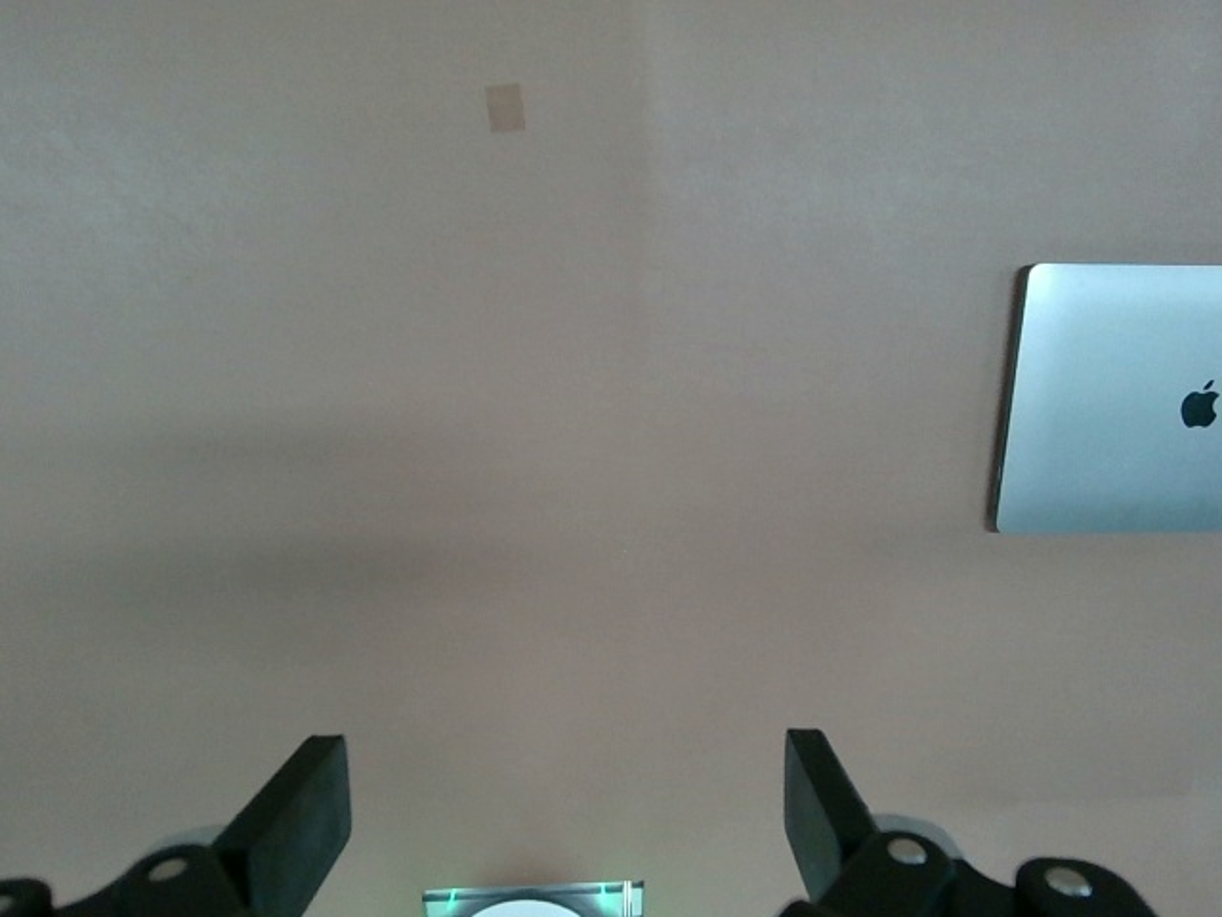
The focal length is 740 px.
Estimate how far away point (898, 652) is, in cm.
62.0
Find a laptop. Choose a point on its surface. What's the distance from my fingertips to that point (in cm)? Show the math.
Where the fingertips would meet: pixel (570, 746), depth: about 16.4 cm
Laptop: pixel (1110, 438), depth: about 58.0 cm
Forward = object depth - fingertip depth = 58.0 - 16.4 = 41.6 cm
Right of the fingertips: about 40.1 cm
Down from the fingertips: about -8.5 cm
Distance = sqrt(forward^2 + right^2 + down^2) = sqrt(41.6^2 + 40.1^2 + (-8.5)^2) = 58.4 cm
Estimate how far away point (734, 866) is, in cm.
66.1
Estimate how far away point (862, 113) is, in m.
0.519
